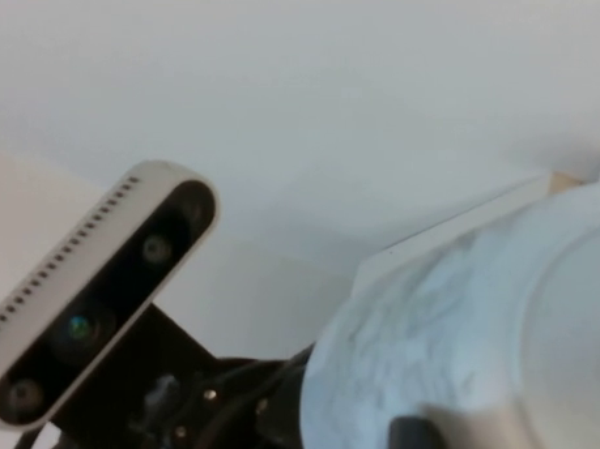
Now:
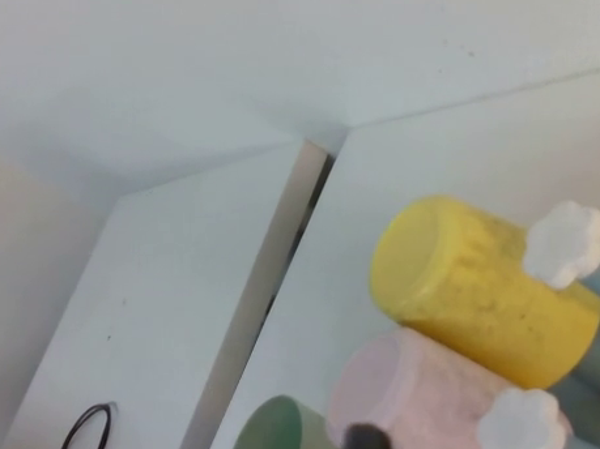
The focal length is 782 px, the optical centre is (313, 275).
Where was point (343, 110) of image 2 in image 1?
[598, 134]
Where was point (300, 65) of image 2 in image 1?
[544, 98]
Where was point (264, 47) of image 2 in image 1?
[503, 87]
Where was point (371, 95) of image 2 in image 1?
out of view
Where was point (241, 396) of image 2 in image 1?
out of view
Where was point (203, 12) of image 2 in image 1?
[435, 67]
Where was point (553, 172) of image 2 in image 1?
out of view
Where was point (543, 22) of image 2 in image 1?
out of view
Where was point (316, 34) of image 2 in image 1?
[563, 62]
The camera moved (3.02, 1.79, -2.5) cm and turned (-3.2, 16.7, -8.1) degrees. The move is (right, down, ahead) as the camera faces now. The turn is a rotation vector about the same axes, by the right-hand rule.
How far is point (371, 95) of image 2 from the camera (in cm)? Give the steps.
Match in image 1: out of view, so can't triangulate
Depth ≈ 70.4 cm
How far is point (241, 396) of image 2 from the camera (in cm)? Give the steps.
Match in image 1: out of view, so can't triangulate
Depth ≈ 71.7 cm
